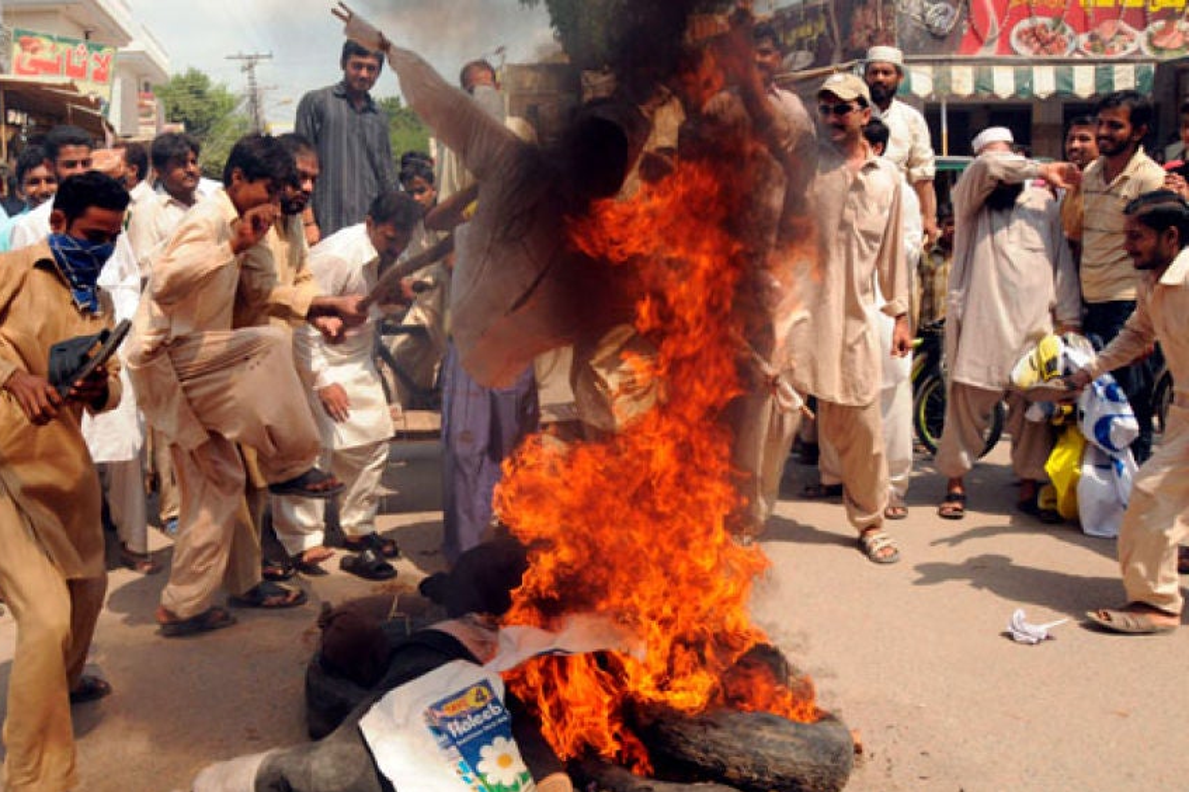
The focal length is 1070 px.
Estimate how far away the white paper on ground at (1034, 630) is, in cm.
494.1
